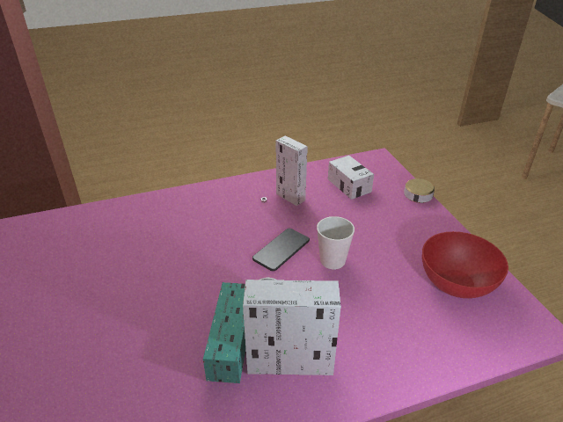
Compute the depth of the can at (419, 190) in camera coordinates.
The can at (419, 190) sits 143.7 cm from the camera.

Is distance camera to the box at (291, 326) smaller than 41 cm?
nope

Is it the bowl at (464, 264) or the spot at pixel (287, 328) that's farther from the camera?
Of the bowl at (464, 264) and the spot at pixel (287, 328), the one sitting further away is the bowl at (464, 264).

i need the depth for the cup at (334, 248)
The range from the camera to the cup at (334, 248) is 117.0 cm.

